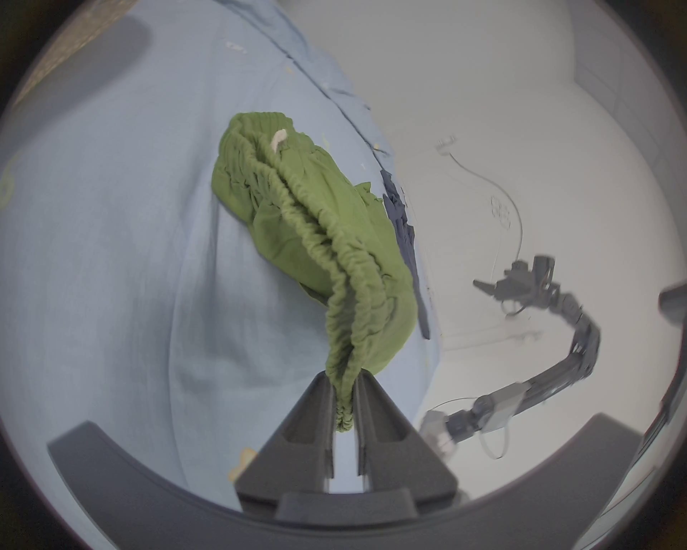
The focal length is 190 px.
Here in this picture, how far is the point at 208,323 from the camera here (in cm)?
8.8

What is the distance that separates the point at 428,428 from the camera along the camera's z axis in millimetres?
364

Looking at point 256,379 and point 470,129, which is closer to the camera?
point 256,379

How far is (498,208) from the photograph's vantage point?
0.854 m

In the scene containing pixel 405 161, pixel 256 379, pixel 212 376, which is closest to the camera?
pixel 212 376

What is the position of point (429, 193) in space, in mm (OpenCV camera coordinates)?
(575, -545, 1111)

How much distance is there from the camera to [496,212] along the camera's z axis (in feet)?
2.818

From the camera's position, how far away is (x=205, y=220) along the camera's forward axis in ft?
0.324

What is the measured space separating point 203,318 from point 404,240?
1.983 ft

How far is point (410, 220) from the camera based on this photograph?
44.80 inches

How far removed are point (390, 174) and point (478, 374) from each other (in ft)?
3.645

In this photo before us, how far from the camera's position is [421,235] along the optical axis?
1.096 meters

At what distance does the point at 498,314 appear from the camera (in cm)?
77.7

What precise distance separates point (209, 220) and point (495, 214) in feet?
4.171

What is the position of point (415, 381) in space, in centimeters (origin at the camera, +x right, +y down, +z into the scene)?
(17.4, 25.8, 39.6)

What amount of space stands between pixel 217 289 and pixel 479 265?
3.726 ft

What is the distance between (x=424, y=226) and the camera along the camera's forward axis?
43.03 inches

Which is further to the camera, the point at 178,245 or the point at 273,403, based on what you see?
the point at 273,403

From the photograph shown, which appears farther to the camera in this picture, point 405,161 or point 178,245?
point 405,161

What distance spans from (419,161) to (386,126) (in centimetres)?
64.8

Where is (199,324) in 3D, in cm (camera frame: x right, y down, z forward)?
(-7.8, 2.7, 8.4)

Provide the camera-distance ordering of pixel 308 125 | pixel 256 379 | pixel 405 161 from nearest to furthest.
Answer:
pixel 256 379, pixel 308 125, pixel 405 161

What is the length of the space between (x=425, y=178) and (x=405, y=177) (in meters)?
0.155
